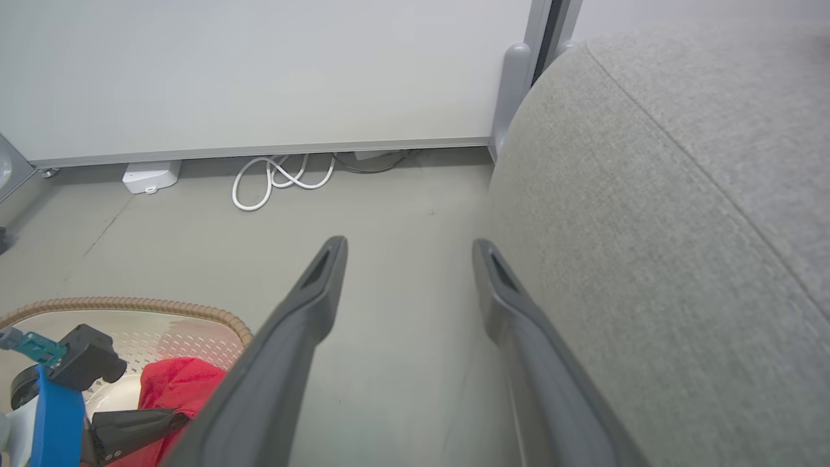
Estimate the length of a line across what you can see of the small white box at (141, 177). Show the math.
Real size ≈ 10.1 cm
Edge pixels: (122, 179), (177, 176)
Size in the image = √((177 − 122)² + (179 − 176)²) = 55 px
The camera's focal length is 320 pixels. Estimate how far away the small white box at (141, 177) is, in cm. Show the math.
Distance from the camera = focal length × real size ÷ size in the image = 320 × 10.1 ÷ 55 = 58.8 cm
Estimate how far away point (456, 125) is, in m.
0.565
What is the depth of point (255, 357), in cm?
6.4
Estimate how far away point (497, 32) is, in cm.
45.1
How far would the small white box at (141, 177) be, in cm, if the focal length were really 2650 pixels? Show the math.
Distance from the camera = focal length × real size ÷ size in the image = 2650 × 10.1 ÷ 55 = 486.6 cm
